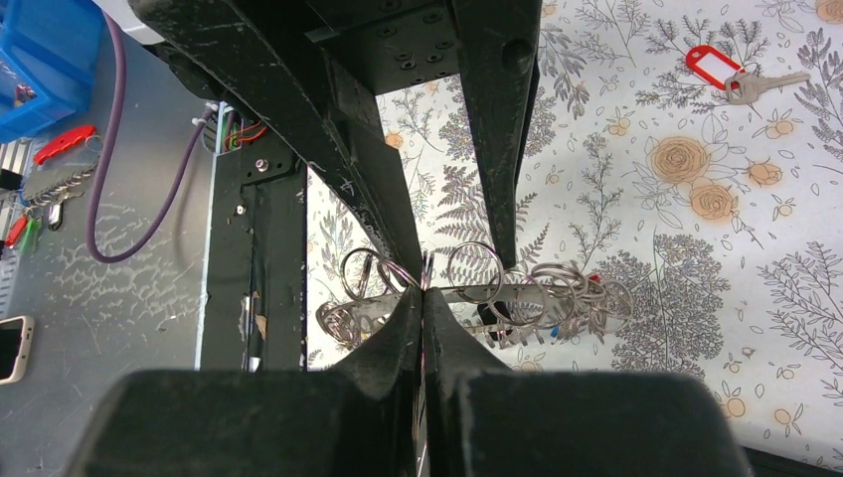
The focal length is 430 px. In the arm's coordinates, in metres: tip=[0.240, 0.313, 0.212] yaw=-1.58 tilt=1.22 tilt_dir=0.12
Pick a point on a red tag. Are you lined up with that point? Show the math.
Red tag: at (710, 64)
Going straight down, the gripper lands at: (516, 346)
Gap right in the image ≈ 0.169 m
Gap up in the image ≈ 0.215 m
Image right, in the arm's axes = (cos(yaw), sin(yaw)) = (cos(-1.58), sin(-1.58)) = (-0.009, -1.000)
Image up, in the arm's axes = (-sin(yaw), cos(yaw)) = (1.000, -0.009)
Move = gap right × image right + gap up × image up = 0.169 × (-0.009, -1.000) + 0.215 × (1.000, -0.009) = (0.213, -0.171) m
Goal = tip + move = (0.240, 0.313) + (0.213, -0.171) = (0.453, 0.142) m
Distance to move = √(0.213² + (-0.171)²) = 0.273 m
Lined up (within 0.02 m)? 0.273 ≥ 0.02, so no
